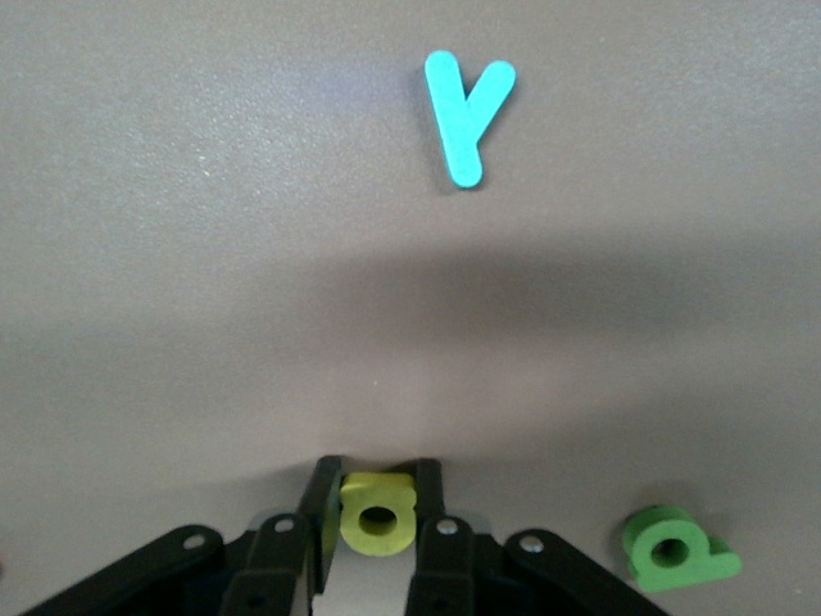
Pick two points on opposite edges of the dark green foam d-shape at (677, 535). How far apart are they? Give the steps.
Actual span ≈ 2.5 cm
Opposite edges: (672, 507), (688, 585)
Apparent span = √((688 − 672)² + (585 − 507)²) = 80 px
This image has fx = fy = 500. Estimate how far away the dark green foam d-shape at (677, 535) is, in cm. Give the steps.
Depth = focal length × actual span / apparent span = 500 × 2.5 / 80 = 15.6 cm
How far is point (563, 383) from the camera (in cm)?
15.1
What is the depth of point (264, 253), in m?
0.145
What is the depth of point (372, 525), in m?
0.155
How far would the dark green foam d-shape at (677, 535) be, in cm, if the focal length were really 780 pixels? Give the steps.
Depth = focal length × actual span / apparent span = 780 × 2.5 / 80 = 24.4 cm
